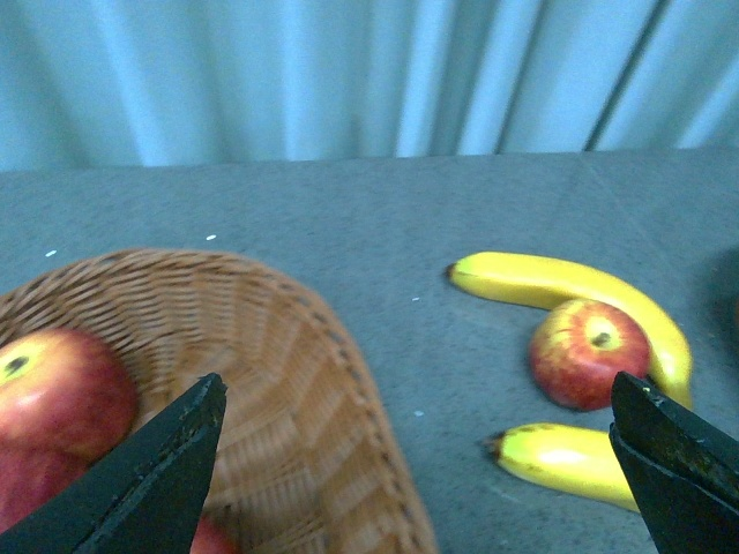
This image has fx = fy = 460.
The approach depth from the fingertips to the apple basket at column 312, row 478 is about 8.8 centimetres.
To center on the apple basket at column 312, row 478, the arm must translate left.
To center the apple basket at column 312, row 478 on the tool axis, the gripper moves 4.0 centimetres to the left and 15.0 centimetres down.
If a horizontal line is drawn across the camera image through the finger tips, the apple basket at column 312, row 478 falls below it.
